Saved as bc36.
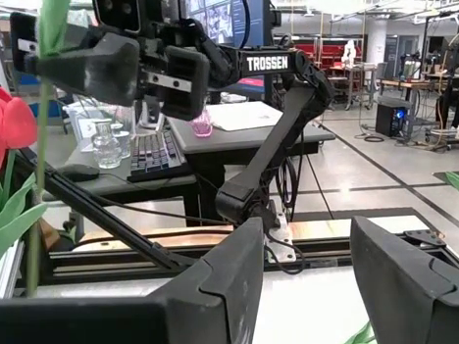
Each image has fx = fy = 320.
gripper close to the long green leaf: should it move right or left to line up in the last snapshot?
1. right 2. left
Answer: 2. left
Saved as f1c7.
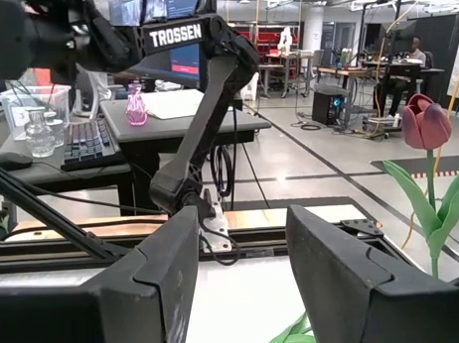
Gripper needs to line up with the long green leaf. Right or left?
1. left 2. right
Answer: 2. right
